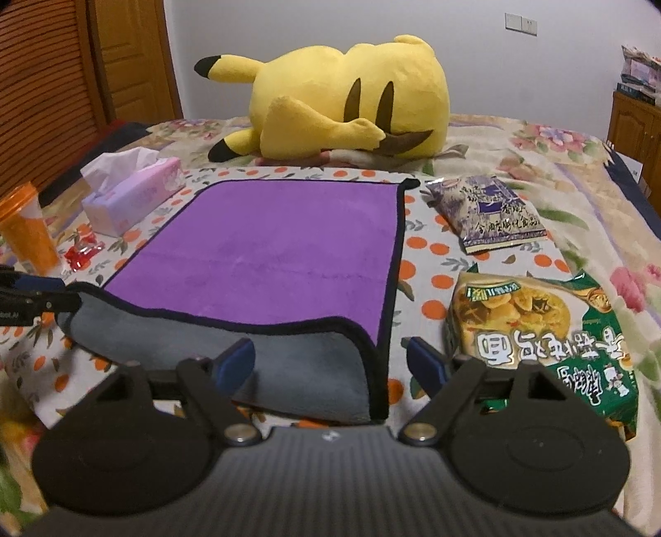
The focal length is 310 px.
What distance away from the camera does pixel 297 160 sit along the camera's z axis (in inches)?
20.66

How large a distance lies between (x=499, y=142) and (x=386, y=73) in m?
0.344

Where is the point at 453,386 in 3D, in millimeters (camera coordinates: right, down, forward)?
(33, 31, 75)

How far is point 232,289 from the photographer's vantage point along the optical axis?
0.852 ft

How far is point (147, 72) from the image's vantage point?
1.269 metres

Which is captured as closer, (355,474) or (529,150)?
(355,474)

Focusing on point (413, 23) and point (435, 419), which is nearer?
point (435, 419)

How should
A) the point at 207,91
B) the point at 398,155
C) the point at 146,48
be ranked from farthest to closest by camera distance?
the point at 207,91 > the point at 146,48 > the point at 398,155

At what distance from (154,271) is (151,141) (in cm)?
67.5

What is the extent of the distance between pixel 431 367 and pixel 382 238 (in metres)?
0.209

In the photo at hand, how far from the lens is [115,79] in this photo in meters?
1.074

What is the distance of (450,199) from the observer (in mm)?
322

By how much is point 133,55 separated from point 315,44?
1046 mm

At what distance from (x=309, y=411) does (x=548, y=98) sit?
1.737m

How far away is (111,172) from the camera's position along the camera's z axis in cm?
34.0

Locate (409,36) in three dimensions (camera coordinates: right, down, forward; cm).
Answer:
(15.1, -45.8, 45.5)

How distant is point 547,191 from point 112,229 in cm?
68.3

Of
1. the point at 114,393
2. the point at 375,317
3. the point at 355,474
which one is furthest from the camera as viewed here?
the point at 375,317

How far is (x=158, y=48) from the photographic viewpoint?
4.144 ft

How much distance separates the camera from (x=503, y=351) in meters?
0.152

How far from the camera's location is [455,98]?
1275 mm

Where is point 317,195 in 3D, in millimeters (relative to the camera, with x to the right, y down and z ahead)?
(-20, -98, 387)

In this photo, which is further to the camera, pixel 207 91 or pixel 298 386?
pixel 207 91
